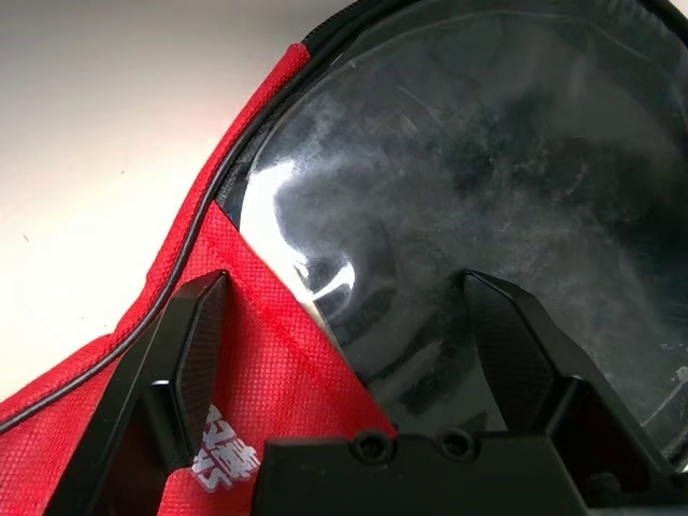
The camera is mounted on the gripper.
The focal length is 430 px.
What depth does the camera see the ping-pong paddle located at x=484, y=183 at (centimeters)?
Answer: 14.0cm.
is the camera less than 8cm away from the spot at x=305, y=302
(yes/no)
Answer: No.
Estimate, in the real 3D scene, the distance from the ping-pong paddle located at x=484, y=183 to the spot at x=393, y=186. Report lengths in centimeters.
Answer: 3.1cm.
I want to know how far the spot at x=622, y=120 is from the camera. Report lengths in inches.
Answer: 5.7in.
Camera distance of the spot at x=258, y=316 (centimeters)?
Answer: 12.9cm.
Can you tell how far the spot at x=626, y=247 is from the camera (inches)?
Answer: 5.6in.
